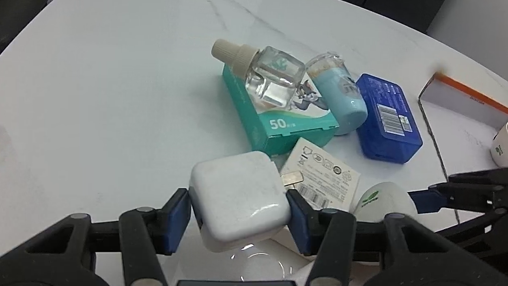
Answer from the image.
Straight-line distance, the open orange-rimmed tray near (482, 110) to the pale blue cup near (340, 93)? Report lengths in inches.
Answer:
12.2
Straight-line distance, the blue case near (387, 118) to the white charger block near (239, 198)? Report lengths in inches.
Answer:
8.0
Straight-line distance, the teal box near (271, 118) to the white marble-patterned table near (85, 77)? Report lengths in inches.
Answer:
6.9
Say which is more distant from the camera: the white charger block or the teal box.
Answer:
teal box
Any idea how wide the white charger block is? Report lengths in inches.
Answer:
1.6
